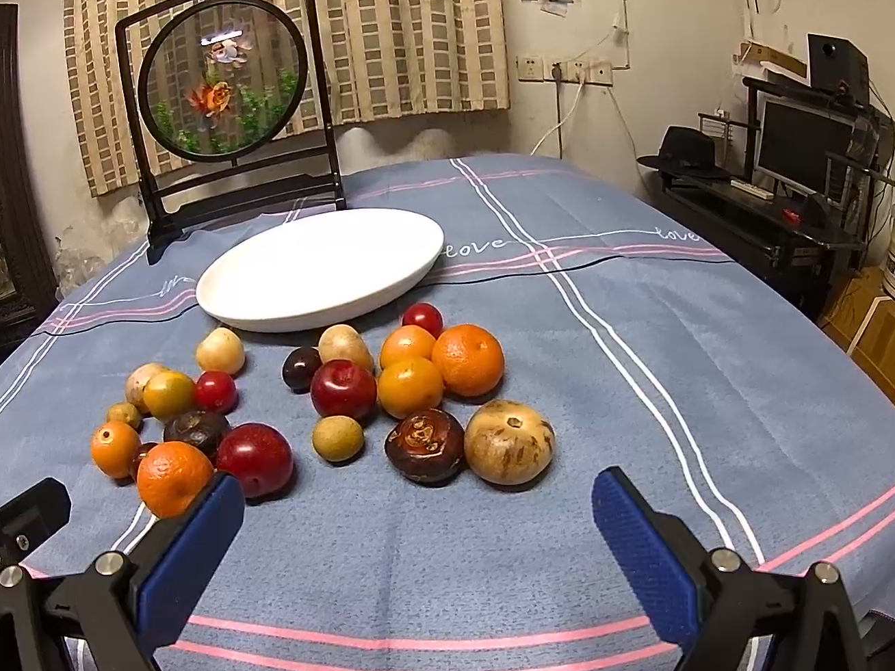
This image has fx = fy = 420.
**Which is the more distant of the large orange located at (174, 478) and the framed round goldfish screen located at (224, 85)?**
The framed round goldfish screen

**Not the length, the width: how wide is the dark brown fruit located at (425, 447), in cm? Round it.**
4 cm

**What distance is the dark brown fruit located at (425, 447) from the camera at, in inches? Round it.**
8 in

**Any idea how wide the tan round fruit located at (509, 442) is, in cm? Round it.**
4 cm

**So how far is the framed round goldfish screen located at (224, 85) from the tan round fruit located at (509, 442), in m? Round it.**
0.70 m

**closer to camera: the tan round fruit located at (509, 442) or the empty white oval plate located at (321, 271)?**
The tan round fruit

